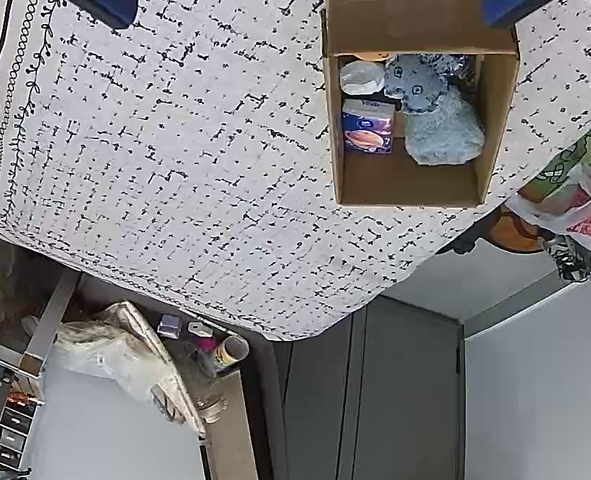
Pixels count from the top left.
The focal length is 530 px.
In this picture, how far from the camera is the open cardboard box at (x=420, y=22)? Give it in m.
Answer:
0.388 m
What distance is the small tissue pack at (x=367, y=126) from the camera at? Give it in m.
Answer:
0.518 m
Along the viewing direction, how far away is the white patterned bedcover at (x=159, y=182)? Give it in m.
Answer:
0.688 m
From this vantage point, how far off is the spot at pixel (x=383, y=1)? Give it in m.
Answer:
0.408 m
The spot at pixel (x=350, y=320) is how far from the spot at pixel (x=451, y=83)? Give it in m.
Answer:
1.384 m
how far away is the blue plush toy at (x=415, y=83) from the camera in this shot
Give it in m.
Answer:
0.443 m
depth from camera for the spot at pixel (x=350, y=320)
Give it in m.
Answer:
1.806 m
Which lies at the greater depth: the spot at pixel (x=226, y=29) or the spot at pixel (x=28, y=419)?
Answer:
the spot at pixel (x=28, y=419)
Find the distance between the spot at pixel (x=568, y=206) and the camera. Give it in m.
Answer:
1.228 m
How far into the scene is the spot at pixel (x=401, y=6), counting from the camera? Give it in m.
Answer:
0.401 m
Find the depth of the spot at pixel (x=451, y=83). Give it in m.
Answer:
0.493 m
